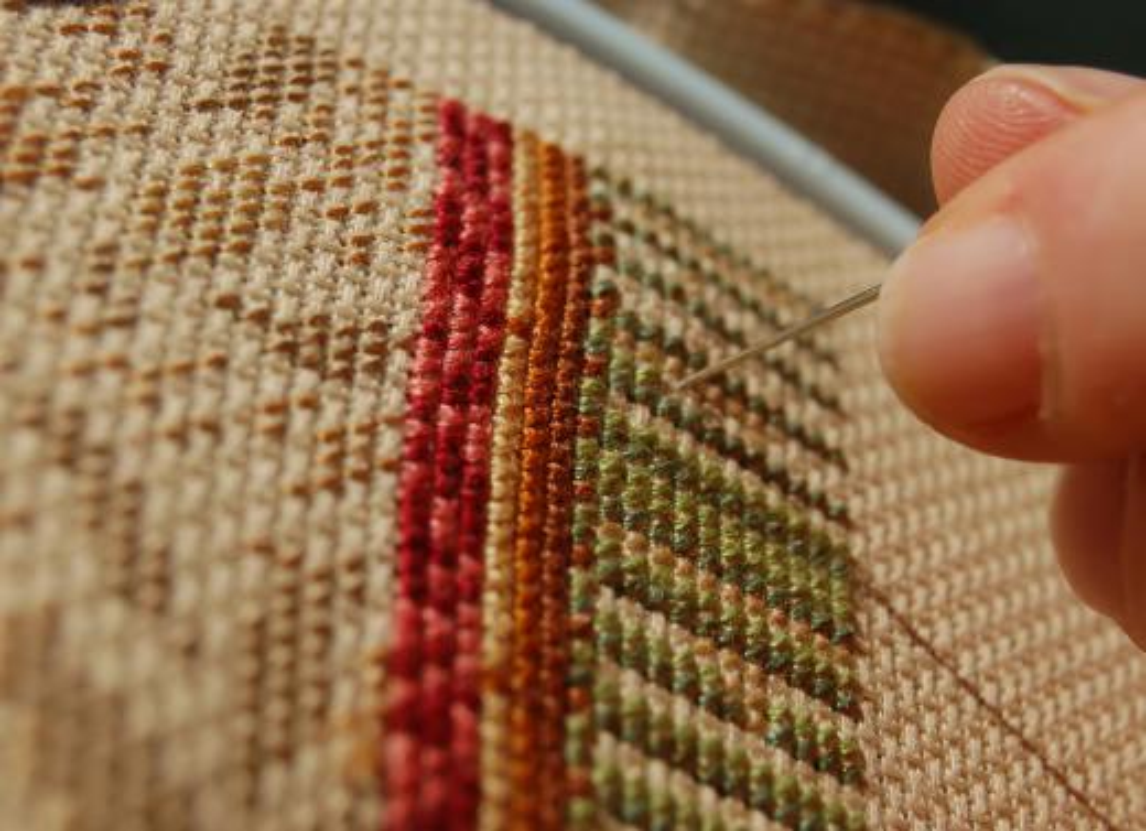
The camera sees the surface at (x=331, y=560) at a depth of 9.0 cm.
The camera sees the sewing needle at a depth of 11.6 cm.
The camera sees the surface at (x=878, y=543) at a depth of 11.7 cm.
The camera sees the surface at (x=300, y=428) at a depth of 9.4 cm.
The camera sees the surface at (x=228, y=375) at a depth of 9.3 cm.
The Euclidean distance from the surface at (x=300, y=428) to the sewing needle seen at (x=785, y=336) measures 3.7 cm.
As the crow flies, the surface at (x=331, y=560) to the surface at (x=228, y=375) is 1.2 cm.
